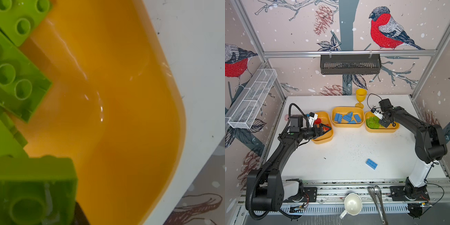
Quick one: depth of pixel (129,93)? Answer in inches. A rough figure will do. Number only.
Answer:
7
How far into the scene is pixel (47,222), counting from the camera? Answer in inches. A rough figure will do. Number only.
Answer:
3
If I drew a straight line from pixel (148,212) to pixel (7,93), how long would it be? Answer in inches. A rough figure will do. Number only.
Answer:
5
